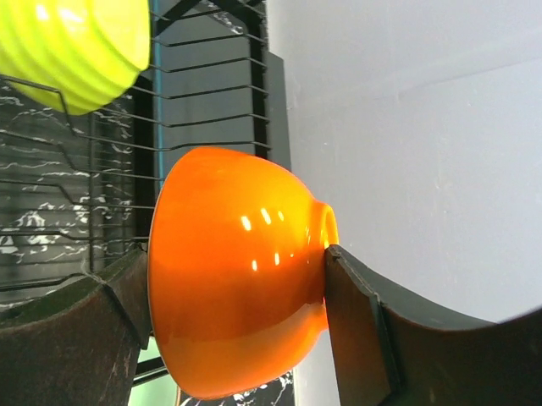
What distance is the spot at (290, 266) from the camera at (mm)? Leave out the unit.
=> 133
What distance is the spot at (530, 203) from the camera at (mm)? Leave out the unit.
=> 507
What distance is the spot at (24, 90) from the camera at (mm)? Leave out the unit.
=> 171
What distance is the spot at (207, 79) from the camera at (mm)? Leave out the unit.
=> 531
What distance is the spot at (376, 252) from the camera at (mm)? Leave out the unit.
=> 631
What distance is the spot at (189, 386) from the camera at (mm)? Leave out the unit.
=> 133
